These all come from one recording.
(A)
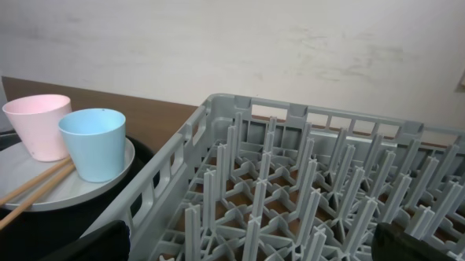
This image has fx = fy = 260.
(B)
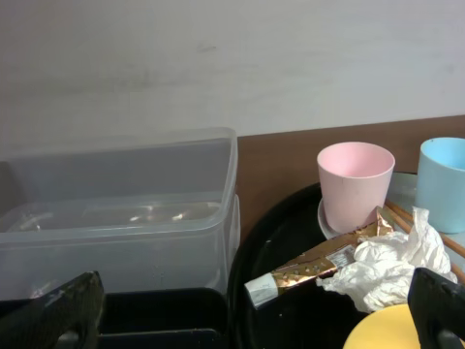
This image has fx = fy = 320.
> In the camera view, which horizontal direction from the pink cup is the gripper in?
Left.
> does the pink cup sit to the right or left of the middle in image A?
Left.
